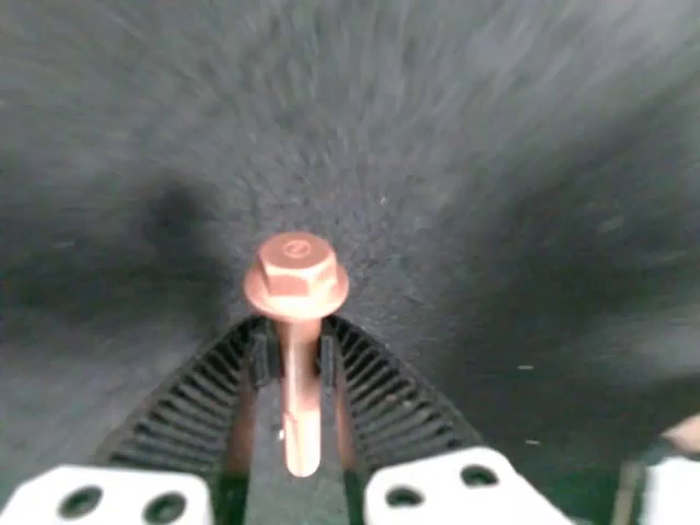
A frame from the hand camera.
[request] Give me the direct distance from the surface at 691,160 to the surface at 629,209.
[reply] 0.8 inches
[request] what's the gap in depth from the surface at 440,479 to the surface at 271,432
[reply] 4.3 inches
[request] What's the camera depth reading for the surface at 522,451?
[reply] 7.3 inches
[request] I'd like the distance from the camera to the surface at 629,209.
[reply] 5.7 inches
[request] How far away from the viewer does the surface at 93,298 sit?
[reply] 6.1 inches
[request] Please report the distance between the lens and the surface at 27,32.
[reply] 4.8 inches
